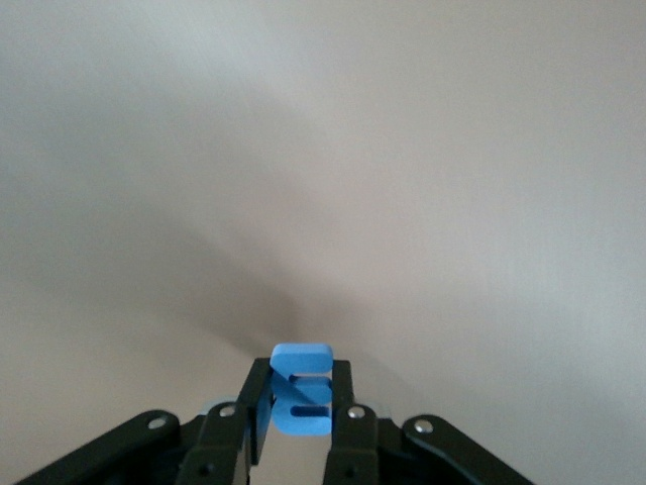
Question: distance from camera to the small blue foam lowercase letter seen at (300, 392)? (Unit: cm) Answer in JSON.
Answer: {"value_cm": 14.8}

Question: Pixel (244, 392) is how far from the camera? (Unit: cm) Answer in JSON.
Answer: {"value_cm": 13.3}

Question: In this picture, how far from the camera is pixel (338, 206)? (Unit: cm) Answer in JSON.
Answer: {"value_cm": 19.0}

Question: Report the point-to-point distance between the small blue foam lowercase letter seen at (300, 392) and pixel (244, 392). (Unit: cm) Answer in JSON.
Answer: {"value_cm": 2.4}

Question: Using depth, how far is pixel (581, 296) from pixel (455, 52)? (Unit: cm) Answer in JSON.
Answer: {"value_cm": 13.0}

Question: Is it more than 50 centimeters from the camera to pixel (581, 296)? Answer in JSON.
Answer: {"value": false}

Question: How much distance separates the camera from pixel (462, 217)? (Unit: cm) Answer in JSON.
Answer: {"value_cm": 18.6}

Question: what is distance between pixel (338, 206) and pixel (186, 244)
(Unit: cm) Answer in JSON.
Answer: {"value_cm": 8.0}

